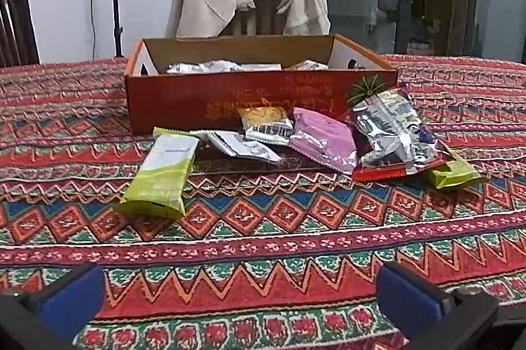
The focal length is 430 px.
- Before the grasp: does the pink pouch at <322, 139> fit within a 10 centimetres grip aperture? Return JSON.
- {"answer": true}
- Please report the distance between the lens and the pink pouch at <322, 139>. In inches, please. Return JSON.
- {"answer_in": 15.9}
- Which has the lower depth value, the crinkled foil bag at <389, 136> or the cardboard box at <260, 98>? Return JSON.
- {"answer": "crinkled foil bag"}
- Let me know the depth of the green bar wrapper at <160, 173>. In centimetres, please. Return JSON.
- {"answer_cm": 36.3}
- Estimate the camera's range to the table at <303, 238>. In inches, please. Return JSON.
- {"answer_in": 12.6}
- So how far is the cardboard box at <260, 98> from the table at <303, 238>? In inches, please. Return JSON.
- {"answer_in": 8.3}
